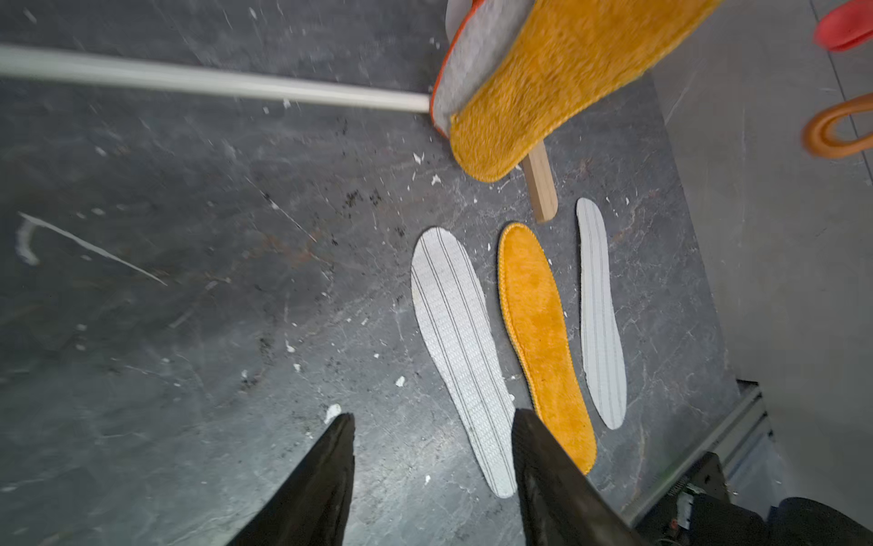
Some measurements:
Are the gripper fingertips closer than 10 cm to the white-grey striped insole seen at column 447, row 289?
No.
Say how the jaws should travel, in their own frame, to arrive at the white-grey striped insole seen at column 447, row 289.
Right: 1.0 cm, down: 5.3 cm, forward: 16.6 cm.
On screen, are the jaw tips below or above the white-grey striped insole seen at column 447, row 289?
Below.
